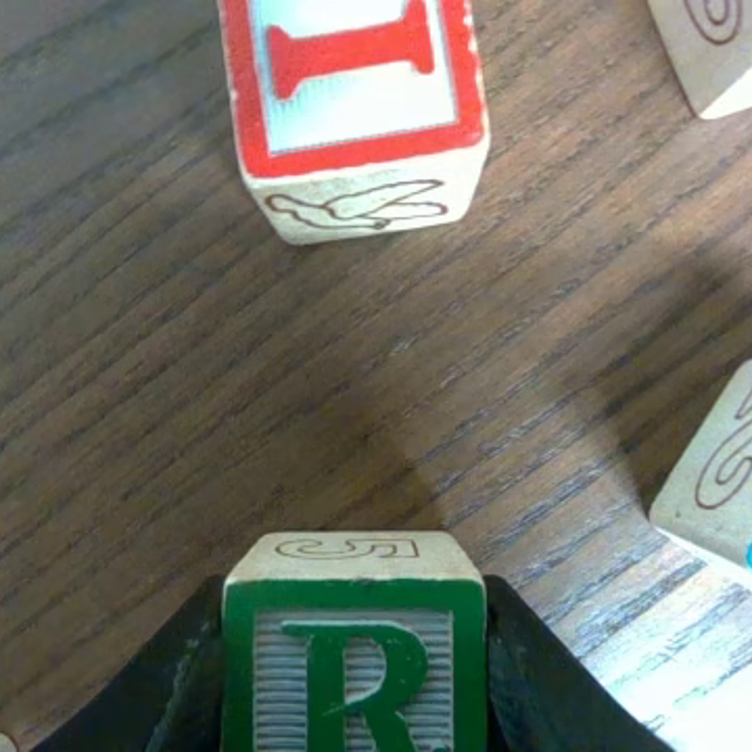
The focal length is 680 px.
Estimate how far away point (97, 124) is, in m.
0.11
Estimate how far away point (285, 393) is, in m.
0.11
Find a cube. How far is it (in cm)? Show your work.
Pixel: (354, 74)
Edges: (235, 125), (482, 95)
Size in the image = sqrt((482 - 235)^2 + (125 - 95)^2) = 249 px
Actual size: about 2.9 cm
Distance = focal length * actual size / size in the image = 680 * 2.9 / 249 = 7.9 cm
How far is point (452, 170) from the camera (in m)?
0.09
